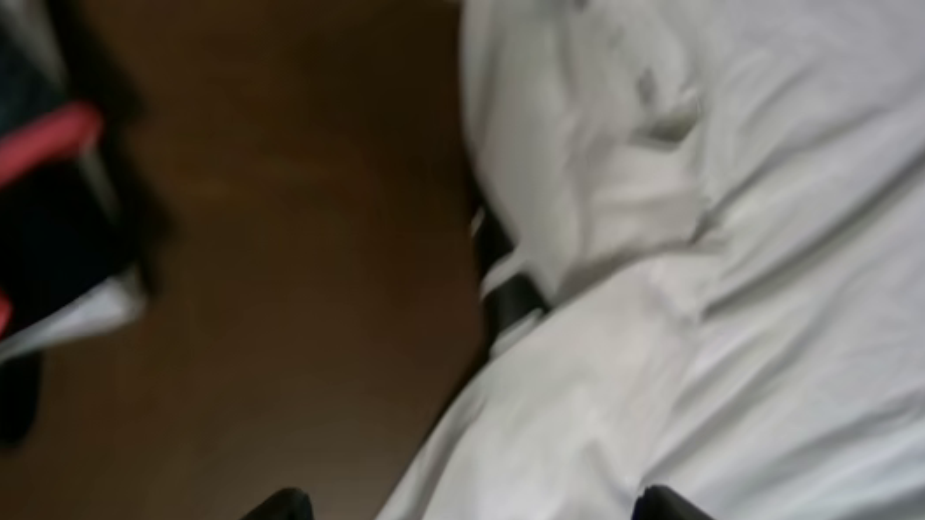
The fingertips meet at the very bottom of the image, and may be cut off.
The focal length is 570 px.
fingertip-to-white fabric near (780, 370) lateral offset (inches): 7 to the right
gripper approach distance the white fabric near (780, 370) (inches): 8
